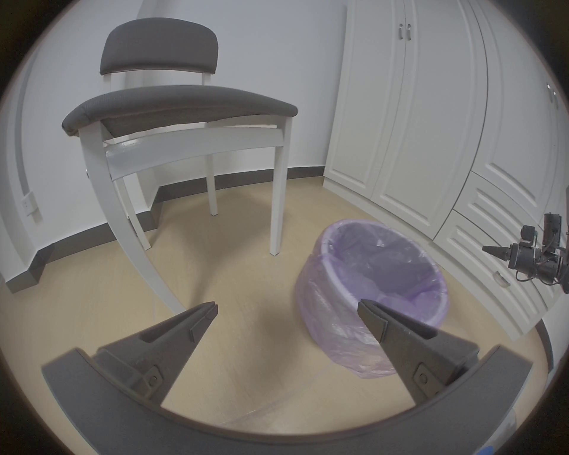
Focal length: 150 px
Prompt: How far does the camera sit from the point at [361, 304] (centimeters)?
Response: Its depth is about 8.2 cm.

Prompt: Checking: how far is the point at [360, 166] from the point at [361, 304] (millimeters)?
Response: About 907 mm, straight-line.

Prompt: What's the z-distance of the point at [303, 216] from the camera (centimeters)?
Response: The depth is 74.0 cm.

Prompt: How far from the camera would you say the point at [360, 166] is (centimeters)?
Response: Roughly 79.0 cm.

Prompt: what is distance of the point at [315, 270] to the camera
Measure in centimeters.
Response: Close to 20.6 cm.

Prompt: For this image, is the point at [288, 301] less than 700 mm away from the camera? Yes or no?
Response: Yes.

